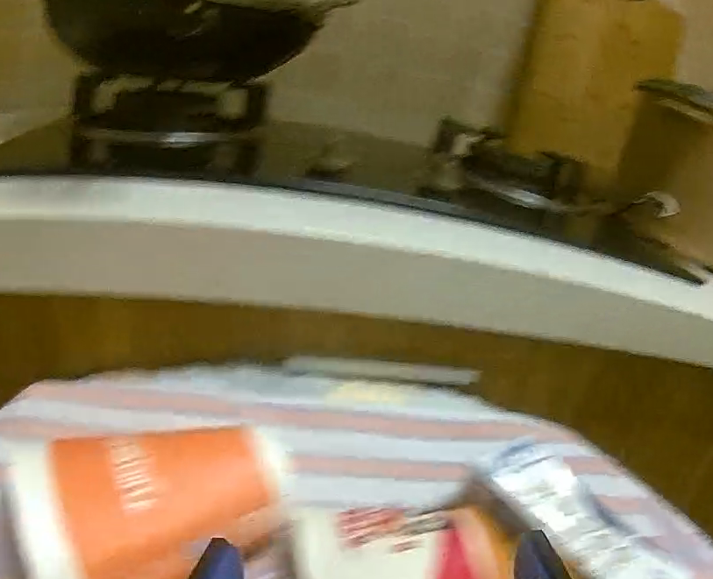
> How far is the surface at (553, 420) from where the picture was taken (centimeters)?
approx. 45.4 cm
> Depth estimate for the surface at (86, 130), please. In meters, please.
approx. 0.494 m
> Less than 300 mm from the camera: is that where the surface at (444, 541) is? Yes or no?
yes
